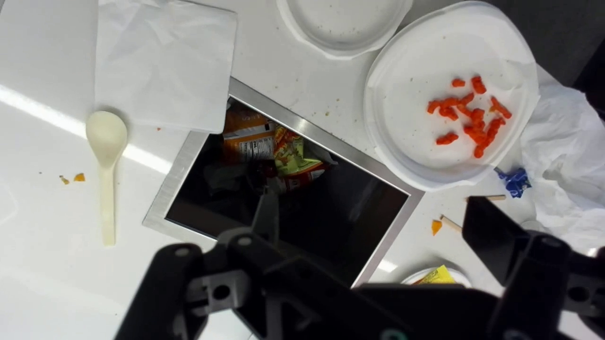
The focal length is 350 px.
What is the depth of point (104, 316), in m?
0.399
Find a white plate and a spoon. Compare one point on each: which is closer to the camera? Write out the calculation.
White plate: at (463, 41), depth ≈ 39.4 cm
Spoon: at (106, 128), depth ≈ 33.5 cm
Compare the depths: 33.5 < 39.4
Closer to the camera: spoon
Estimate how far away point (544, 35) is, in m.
1.387
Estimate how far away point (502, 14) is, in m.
0.374
